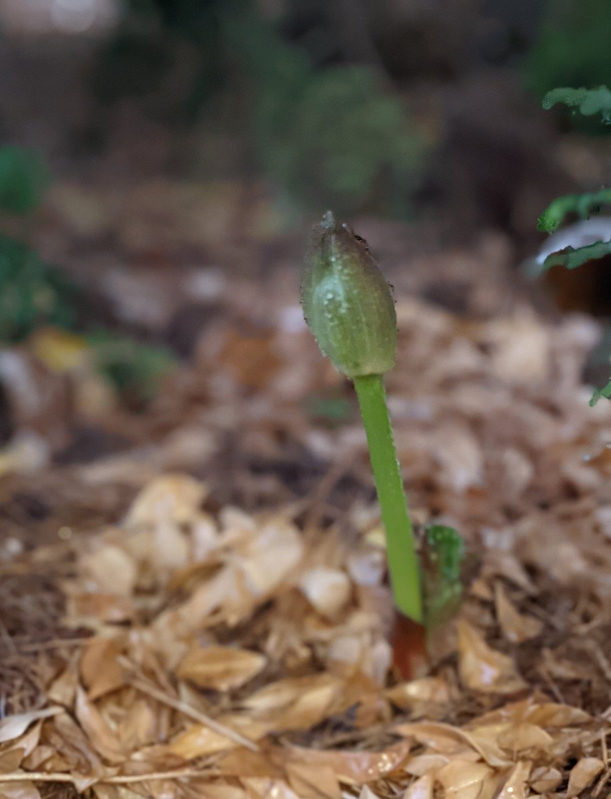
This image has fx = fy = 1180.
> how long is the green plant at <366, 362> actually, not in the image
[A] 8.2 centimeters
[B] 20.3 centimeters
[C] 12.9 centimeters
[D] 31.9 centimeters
C
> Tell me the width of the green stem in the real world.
0.9 centimeters
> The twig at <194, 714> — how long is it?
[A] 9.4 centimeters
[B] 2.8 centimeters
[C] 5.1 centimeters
C
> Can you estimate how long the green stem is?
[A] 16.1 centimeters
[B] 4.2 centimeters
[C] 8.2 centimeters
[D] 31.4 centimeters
C
